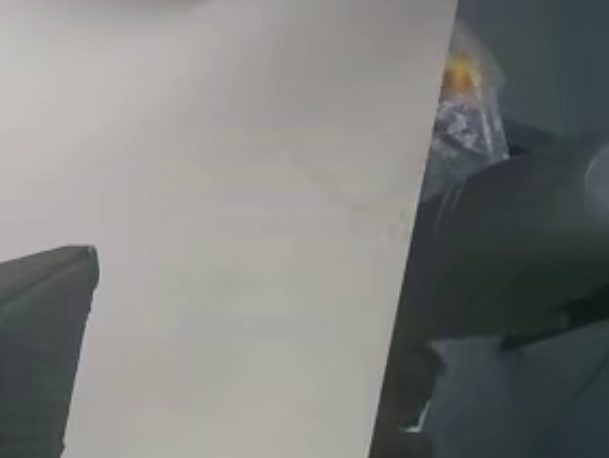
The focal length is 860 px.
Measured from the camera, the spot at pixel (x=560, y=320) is 489 mm away.
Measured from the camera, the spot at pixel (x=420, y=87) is 327 mm away.
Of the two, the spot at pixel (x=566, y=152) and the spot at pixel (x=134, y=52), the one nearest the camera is the spot at pixel (x=134, y=52).
